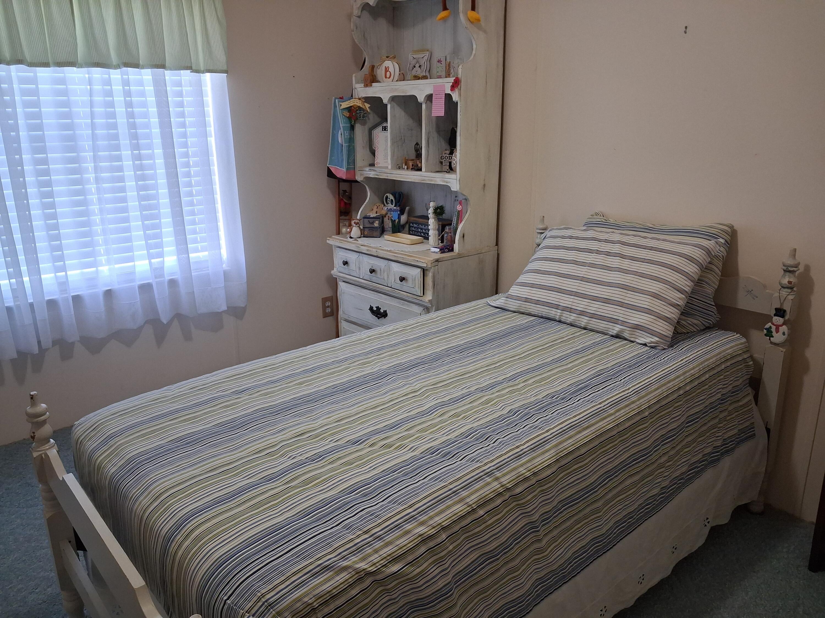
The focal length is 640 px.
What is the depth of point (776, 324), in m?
2.063
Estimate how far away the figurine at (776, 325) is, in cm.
207.2
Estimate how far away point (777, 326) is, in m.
2.063
